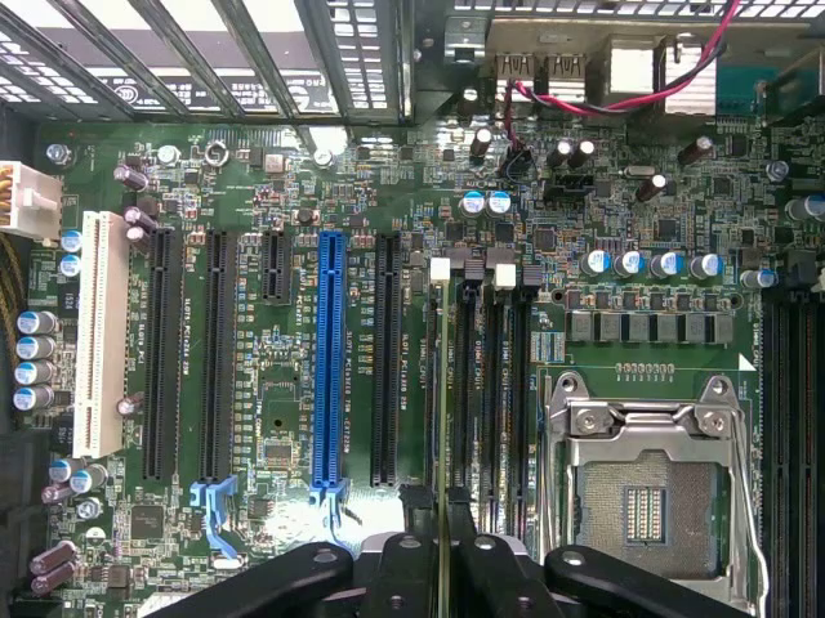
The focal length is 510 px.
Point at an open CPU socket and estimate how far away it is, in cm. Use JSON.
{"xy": [645, 502], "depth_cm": 18.2}
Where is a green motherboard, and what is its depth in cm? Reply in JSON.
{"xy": [290, 386], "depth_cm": 18.6}
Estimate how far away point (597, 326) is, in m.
0.184
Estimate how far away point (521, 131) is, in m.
0.189
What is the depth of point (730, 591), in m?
0.180
